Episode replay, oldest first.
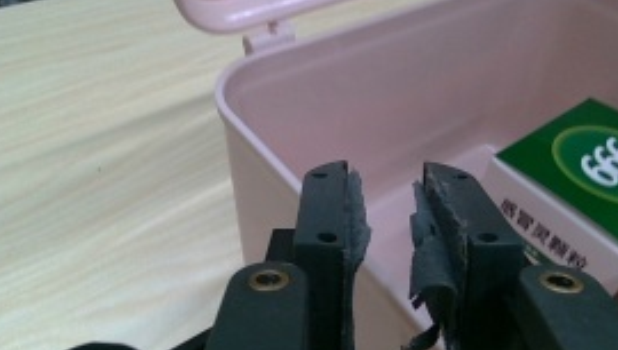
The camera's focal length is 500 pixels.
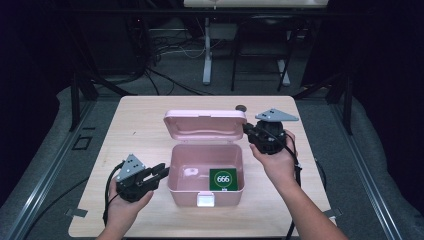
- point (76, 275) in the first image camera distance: 26.8 centimetres
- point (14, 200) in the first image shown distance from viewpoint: 30.3 centimetres
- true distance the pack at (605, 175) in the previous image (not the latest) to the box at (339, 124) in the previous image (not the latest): 12.5 centimetres
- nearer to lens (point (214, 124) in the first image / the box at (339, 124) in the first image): the box at (339, 124) in the first image
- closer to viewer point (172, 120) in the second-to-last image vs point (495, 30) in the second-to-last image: point (495, 30) in the second-to-last image
